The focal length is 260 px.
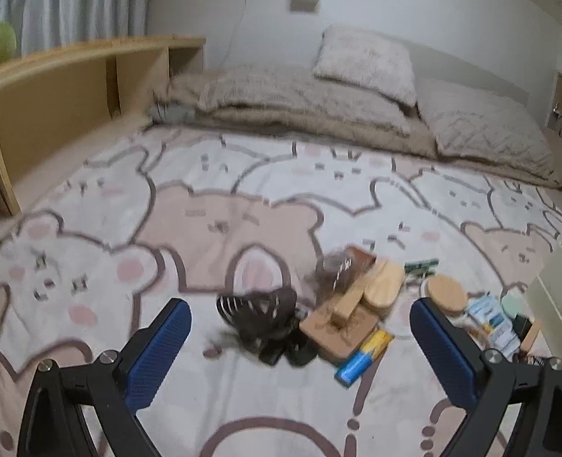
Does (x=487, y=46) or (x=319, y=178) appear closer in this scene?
(x=319, y=178)

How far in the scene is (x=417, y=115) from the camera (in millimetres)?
842

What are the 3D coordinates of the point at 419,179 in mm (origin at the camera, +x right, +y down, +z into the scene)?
(339, -121, 578)

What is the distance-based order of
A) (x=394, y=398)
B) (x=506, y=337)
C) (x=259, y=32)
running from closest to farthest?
(x=394, y=398)
(x=506, y=337)
(x=259, y=32)

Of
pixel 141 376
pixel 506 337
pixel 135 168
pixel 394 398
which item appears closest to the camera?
pixel 141 376

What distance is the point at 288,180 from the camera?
0.537m

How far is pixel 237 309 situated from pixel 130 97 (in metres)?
0.972

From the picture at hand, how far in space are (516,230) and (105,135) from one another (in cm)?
115.1

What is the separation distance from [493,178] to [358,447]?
0.873 meters

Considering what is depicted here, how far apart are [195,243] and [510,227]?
658mm

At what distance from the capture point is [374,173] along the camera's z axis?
1.916 ft

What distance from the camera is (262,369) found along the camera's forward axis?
0.228 meters

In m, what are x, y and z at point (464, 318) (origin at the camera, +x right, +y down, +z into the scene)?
(0.233, 0.118, 0.265)

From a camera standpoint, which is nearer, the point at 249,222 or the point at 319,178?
the point at 249,222

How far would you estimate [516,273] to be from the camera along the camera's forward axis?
1.080 feet

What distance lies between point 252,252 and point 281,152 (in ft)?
1.183

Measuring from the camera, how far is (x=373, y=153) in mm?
688

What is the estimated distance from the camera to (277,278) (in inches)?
13.04

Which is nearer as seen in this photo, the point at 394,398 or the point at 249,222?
the point at 394,398

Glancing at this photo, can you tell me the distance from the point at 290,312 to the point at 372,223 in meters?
0.244

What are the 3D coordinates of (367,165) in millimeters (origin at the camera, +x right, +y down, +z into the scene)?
(214, -159, 621)

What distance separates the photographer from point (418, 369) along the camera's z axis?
0.222 m

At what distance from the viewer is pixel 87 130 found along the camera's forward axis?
0.700m
